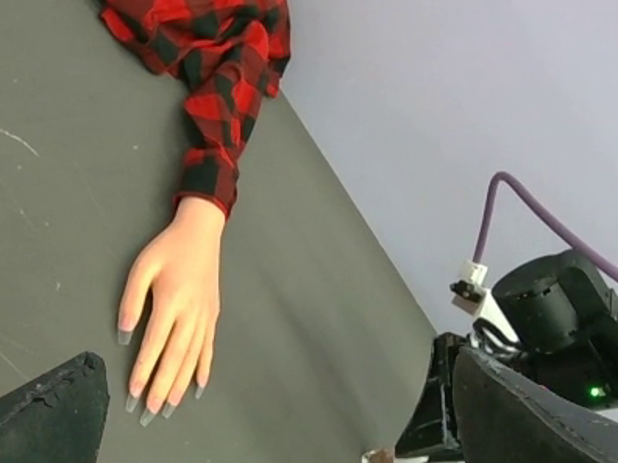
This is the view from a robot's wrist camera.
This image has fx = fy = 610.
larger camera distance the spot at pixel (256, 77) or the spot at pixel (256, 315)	the spot at pixel (256, 77)
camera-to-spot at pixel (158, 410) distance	460 mm
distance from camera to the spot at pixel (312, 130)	881 mm
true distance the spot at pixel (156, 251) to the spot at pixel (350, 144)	418 mm
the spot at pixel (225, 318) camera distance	562 mm
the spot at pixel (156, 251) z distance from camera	507 mm
